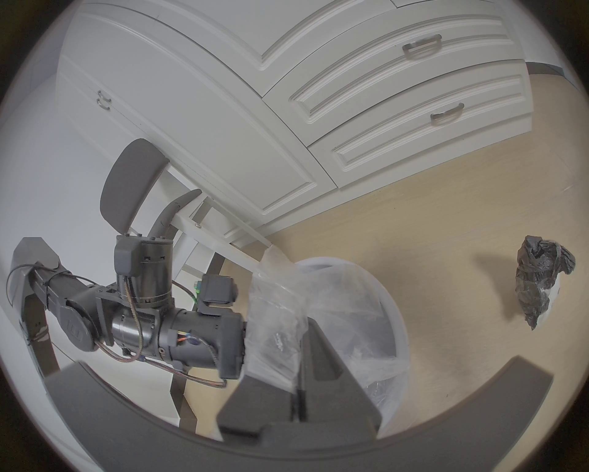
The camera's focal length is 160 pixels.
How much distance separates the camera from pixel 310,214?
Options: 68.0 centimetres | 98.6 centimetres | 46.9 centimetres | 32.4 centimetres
68.0 centimetres
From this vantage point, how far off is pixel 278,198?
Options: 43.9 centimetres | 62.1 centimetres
62.1 centimetres
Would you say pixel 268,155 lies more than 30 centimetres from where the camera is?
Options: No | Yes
Yes
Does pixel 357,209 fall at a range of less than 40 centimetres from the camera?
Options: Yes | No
No
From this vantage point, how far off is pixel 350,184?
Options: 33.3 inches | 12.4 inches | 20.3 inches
20.3 inches
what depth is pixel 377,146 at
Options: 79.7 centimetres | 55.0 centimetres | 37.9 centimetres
37.9 centimetres
